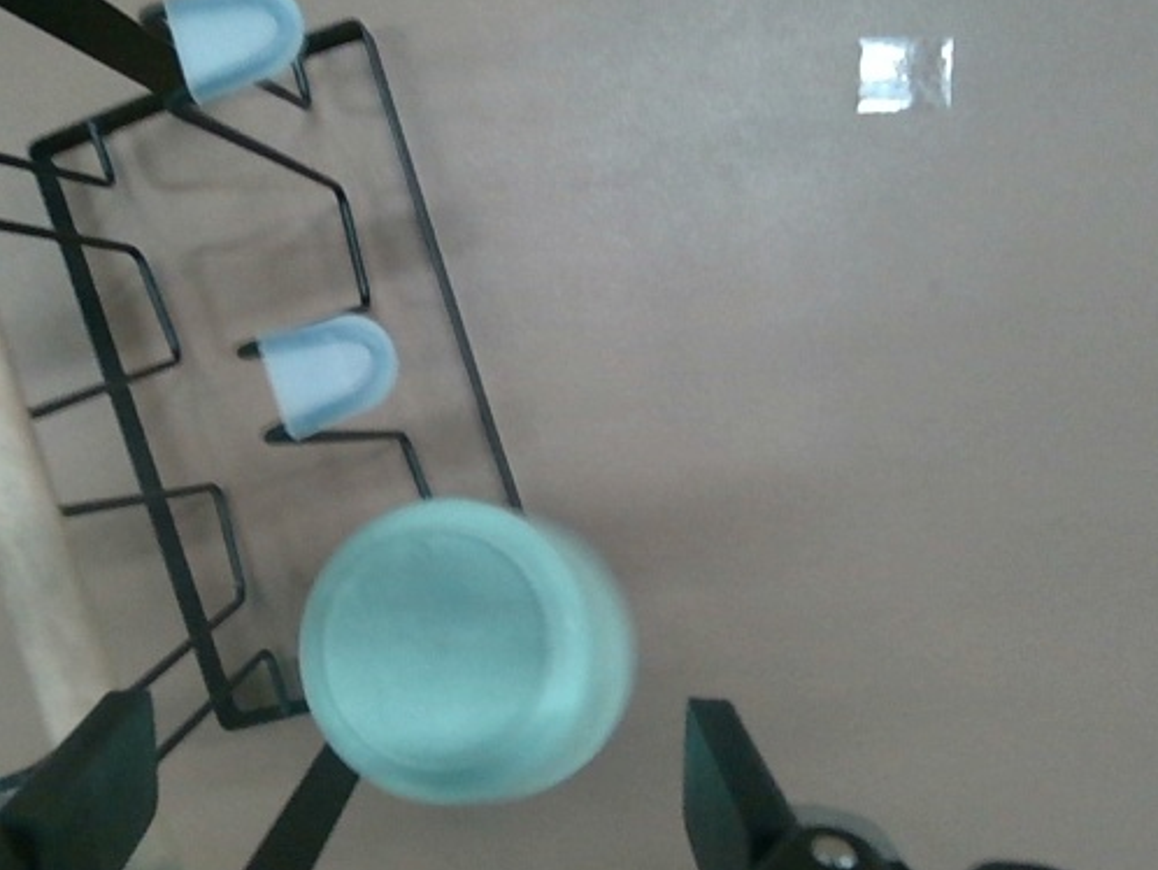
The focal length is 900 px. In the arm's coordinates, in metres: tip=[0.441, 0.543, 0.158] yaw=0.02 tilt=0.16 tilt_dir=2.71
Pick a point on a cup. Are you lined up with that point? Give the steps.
Cup: pixel (463, 647)
Spot straight below the gripper: (473, 625)
Error right in the picture ≈ -0.002 m
Error up in the picture ≈ -0.006 m
Picture right, in the arm's axes = (cos(yaw), sin(yaw)) = (cos(0.02), sin(0.02)) = (1.000, 0.020)
Picture up, in the arm's axes = (-sin(yaw), cos(yaw)) = (-0.020, 1.000)
Move = error right × picture right + error up × picture up = -0.002 × (1.000, 0.020) + (-0.006) × (-0.020, 1.000) = (-0.002, -0.006) m
Goal = tip + move = (0.441, 0.543) + (-0.002, -0.006) = (0.439, 0.537) m
Distance to move = √((-0.002)² + (-0.006)²) = 0.006 m
Lined up (within 0.02 m)? 0.006 < 0.02, so yes
